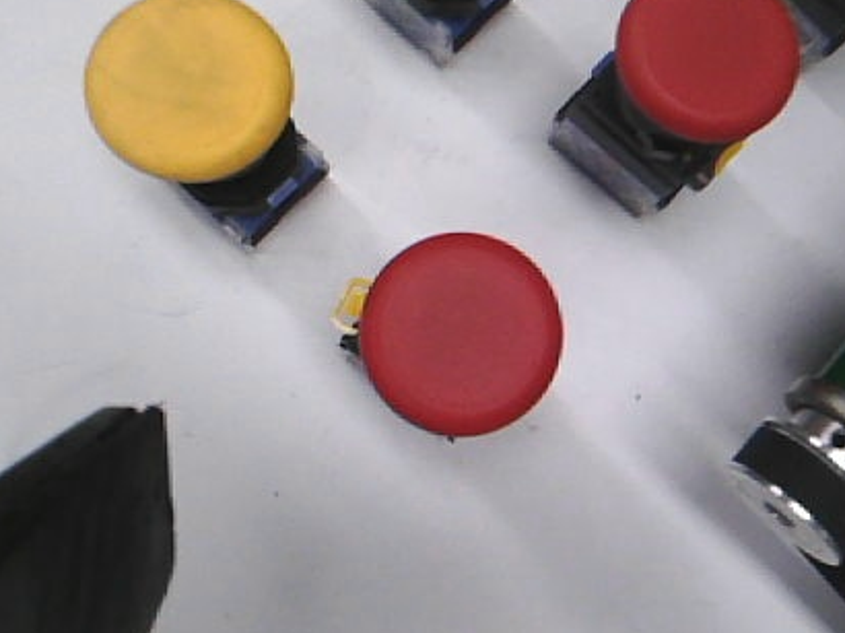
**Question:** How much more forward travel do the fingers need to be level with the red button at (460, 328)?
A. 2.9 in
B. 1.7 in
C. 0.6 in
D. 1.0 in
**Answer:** A.

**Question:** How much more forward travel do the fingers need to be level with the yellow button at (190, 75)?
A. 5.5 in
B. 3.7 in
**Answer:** B.

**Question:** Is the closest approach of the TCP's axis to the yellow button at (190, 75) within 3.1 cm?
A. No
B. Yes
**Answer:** A.

